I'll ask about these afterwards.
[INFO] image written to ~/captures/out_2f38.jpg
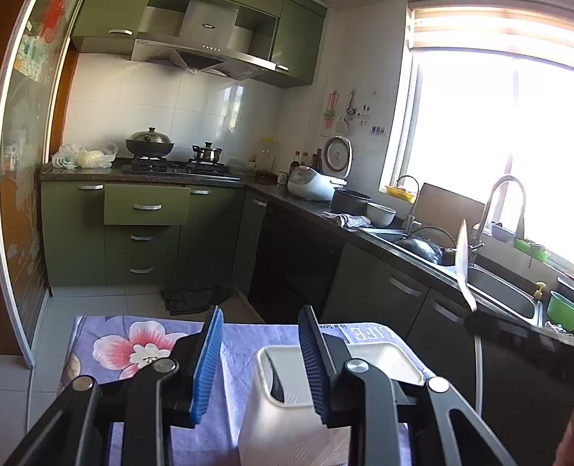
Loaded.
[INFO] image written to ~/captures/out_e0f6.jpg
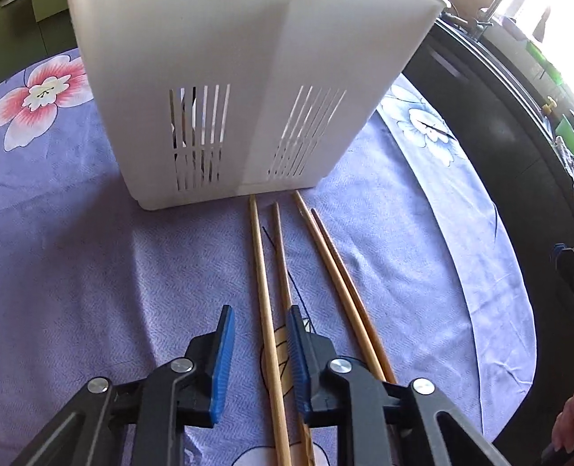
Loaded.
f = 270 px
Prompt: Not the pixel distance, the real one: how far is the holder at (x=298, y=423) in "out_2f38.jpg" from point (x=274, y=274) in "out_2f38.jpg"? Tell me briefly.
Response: 4.3 ft or so.

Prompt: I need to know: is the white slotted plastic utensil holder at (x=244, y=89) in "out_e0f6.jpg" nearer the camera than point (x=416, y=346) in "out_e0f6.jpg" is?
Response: yes

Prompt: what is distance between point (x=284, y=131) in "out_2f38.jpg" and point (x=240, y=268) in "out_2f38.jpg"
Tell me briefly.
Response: approx 4.0 ft

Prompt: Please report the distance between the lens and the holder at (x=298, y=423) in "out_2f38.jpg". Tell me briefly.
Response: About 0.5 ft from the camera.

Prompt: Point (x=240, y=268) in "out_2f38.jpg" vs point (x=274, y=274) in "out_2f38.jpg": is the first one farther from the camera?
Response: yes

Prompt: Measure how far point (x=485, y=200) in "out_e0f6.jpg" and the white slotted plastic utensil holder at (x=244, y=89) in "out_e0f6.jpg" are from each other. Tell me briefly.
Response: Roughly 1.1 ft.

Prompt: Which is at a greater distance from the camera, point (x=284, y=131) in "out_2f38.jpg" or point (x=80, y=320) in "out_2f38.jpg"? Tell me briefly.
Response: Point (x=284, y=131) in "out_2f38.jpg", it's more distant.

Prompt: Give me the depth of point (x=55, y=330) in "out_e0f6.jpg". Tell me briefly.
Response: 0.4 ft or so.

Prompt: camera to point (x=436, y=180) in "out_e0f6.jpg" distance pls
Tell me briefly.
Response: 0.8 ft, roughly.

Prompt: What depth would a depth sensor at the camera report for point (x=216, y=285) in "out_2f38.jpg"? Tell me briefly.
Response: It's 6.1 ft away.

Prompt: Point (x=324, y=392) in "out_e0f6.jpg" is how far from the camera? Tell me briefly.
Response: Looks like 0.2 ft.

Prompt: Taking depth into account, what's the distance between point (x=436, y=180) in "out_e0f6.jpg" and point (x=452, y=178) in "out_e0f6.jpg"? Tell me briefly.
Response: About 0.1 ft apart.

